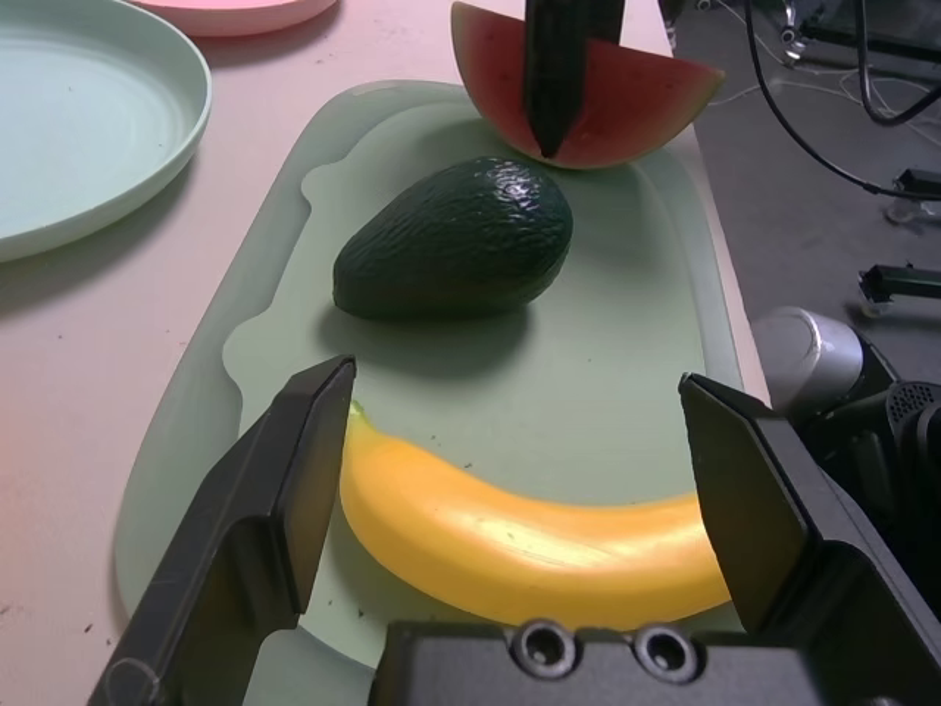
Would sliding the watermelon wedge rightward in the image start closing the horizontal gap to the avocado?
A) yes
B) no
B

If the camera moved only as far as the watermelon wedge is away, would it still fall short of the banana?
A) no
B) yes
A

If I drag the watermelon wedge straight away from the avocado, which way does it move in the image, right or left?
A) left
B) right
B

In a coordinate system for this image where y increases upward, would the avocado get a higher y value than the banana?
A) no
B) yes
B

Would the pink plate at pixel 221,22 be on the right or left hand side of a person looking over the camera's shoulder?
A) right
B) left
B

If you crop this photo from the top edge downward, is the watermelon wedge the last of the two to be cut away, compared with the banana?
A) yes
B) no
B

